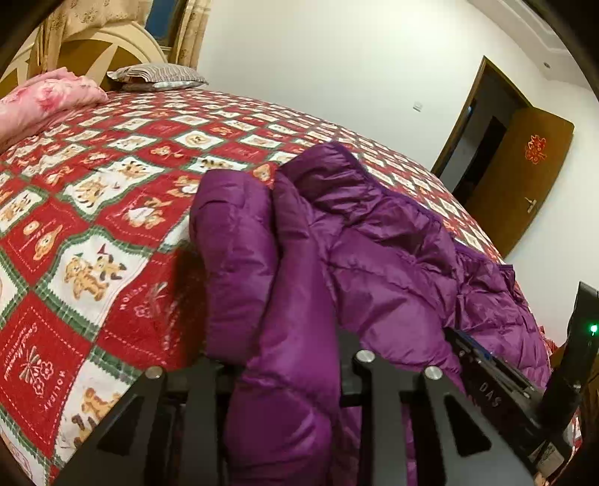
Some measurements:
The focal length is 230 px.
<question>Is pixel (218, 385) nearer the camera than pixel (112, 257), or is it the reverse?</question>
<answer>pixel (218, 385)</answer>
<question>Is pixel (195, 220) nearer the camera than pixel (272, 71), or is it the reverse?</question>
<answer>pixel (195, 220)</answer>
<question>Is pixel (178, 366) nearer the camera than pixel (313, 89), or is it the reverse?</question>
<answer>pixel (178, 366)</answer>
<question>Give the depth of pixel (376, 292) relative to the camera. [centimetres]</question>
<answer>14.1 centimeters</answer>
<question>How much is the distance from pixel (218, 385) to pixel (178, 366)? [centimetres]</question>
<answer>5.7 centimeters</answer>
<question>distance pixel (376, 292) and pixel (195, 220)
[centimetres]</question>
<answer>12.3 centimeters</answer>
